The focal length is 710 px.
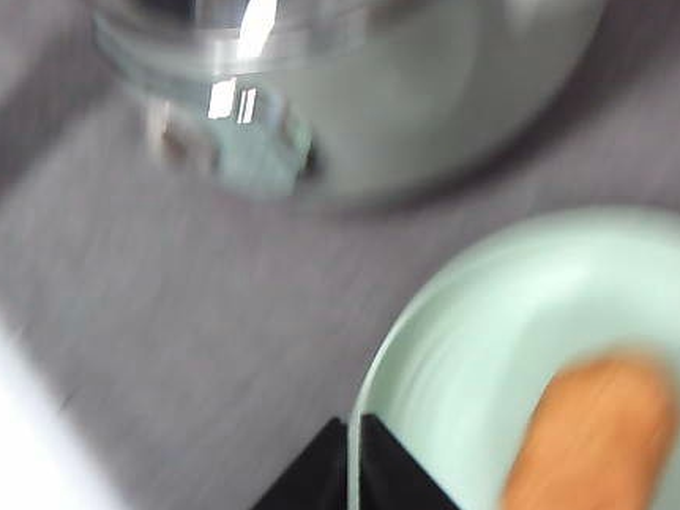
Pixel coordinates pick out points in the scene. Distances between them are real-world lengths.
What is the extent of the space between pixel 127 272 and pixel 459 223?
193 millimetres

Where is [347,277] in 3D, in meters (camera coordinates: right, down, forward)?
(0.004, 0.011, 0.367)

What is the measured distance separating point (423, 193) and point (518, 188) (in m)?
0.048

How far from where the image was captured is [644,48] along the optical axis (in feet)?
1.180

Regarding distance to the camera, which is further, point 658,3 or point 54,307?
point 54,307

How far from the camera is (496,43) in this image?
278mm

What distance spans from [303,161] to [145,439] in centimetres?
17.2

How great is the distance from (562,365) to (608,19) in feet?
0.606

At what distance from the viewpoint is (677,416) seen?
0.854 ft

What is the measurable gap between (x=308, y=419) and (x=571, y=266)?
0.144 meters

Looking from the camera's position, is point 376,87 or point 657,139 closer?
point 376,87

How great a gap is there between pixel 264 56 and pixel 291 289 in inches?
5.83

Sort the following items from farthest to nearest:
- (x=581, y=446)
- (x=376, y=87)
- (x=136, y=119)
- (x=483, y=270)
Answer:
(x=136, y=119) > (x=483, y=270) > (x=376, y=87) > (x=581, y=446)

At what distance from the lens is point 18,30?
517 millimetres

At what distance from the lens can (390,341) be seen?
1.047 feet

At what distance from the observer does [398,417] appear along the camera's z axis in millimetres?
321

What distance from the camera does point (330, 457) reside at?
0.351ft

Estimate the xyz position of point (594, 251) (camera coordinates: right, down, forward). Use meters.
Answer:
(0.113, -0.001, 0.317)

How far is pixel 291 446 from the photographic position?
34.5cm

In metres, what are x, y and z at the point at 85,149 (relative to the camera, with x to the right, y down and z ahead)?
(-0.161, -0.067, 0.458)

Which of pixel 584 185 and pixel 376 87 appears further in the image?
pixel 584 185

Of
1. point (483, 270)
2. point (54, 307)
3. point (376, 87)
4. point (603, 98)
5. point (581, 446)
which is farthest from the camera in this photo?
point (54, 307)

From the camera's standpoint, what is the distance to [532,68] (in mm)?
304
